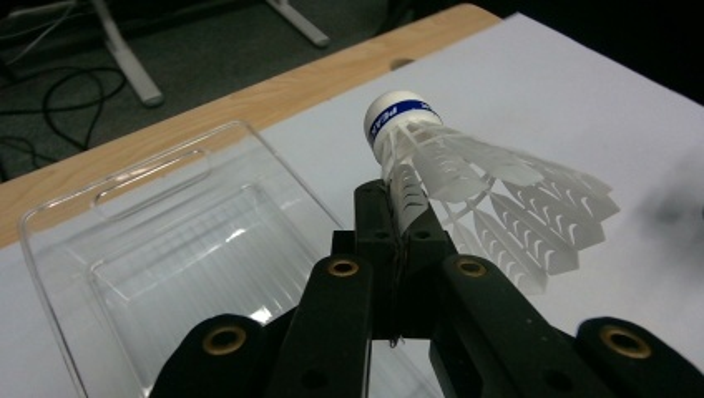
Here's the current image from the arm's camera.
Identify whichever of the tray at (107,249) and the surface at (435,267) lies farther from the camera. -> The tray at (107,249) is deeper.
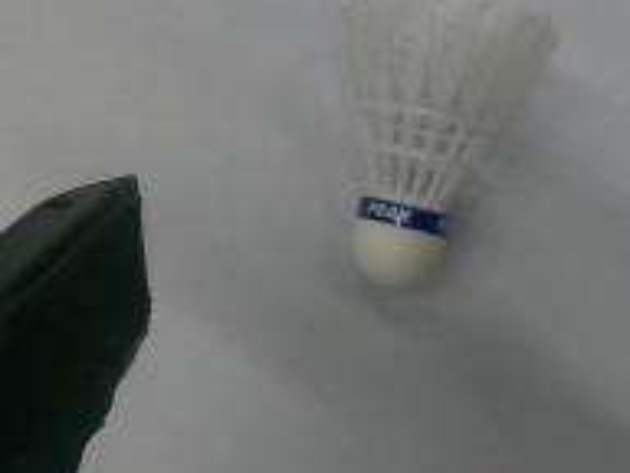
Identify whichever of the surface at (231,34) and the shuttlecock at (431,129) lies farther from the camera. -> The surface at (231,34) is deeper.
